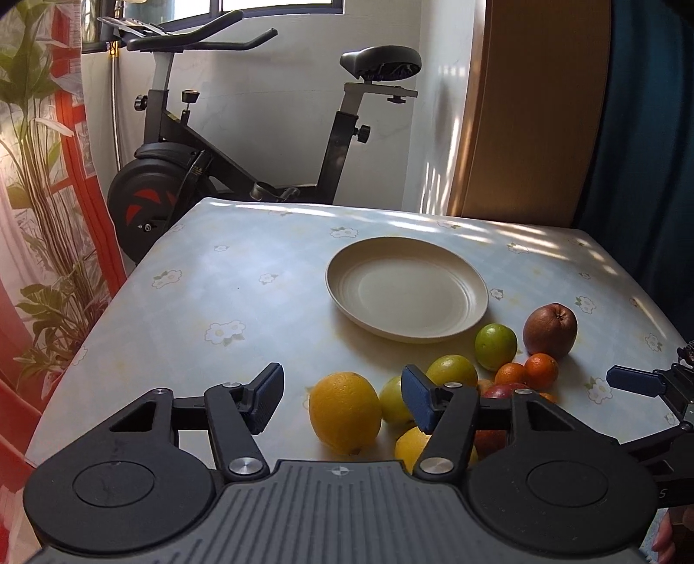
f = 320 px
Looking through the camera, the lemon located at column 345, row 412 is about 22 cm away.
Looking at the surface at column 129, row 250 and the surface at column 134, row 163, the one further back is the surface at column 129, row 250.
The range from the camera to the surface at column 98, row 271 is 65 cm.
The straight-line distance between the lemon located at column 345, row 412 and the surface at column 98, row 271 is 77 cm.
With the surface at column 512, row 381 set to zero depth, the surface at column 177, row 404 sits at -17 cm.
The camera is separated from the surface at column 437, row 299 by 39 cm.
